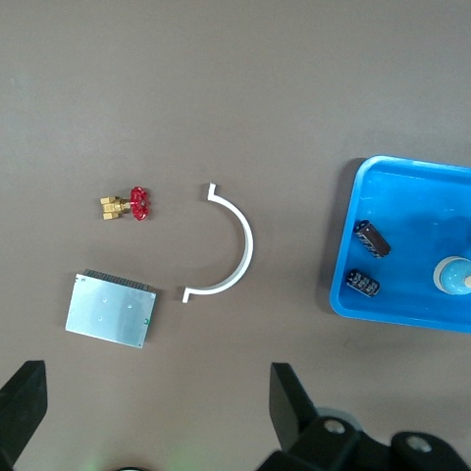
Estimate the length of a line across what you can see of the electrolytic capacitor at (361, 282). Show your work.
Actual size ≈ 5.6 cm
Edges: (347, 274), (377, 292)
Apparent size = √((377 − 347)² + (292 − 274)²) = 35 px
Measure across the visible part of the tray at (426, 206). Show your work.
Actual size ≈ 26.5 cm
Edges: (409, 325), (430, 162)
Apparent size = √((430 − 409)² + (325 − 162)²) = 164 px
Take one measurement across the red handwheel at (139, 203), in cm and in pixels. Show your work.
Actual size ≈ 5.1 cm
Edges: (139, 186), (139, 220)
Apparent size = 220 − 186 = 34 px
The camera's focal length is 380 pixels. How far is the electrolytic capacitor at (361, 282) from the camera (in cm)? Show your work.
Distance from the camera = focal length × actual size ÷ apparent size = 380 × 5.6 ÷ 35 = 60.8 cm
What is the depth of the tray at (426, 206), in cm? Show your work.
Distance from the camera = focal length × actual size ÷ apparent size = 380 × 26.5 ÷ 164 = 61.4 cm
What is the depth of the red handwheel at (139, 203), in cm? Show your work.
Distance from the camera = focal length × actual size ÷ apparent size = 380 × 5.1 ÷ 34 = 57.0 cm
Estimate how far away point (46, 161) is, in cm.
60.3
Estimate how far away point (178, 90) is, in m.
0.586
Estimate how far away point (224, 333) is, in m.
0.657
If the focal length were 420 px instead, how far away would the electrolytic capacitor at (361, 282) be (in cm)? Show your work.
Distance from the camera = focal length × actual size ÷ apparent size = 420 × 5.6 ÷ 35 = 67.2 cm
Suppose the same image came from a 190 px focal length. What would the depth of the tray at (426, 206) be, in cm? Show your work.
Distance from the camera = focal length × actual size ÷ apparent size = 190 × 26.5 ÷ 164 = 30.7 cm
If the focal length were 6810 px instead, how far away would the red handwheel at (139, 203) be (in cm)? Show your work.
Distance from the camera = focal length × actual size ÷ apparent size = 6810 × 5.1 ÷ 34 = 1021.5 cm
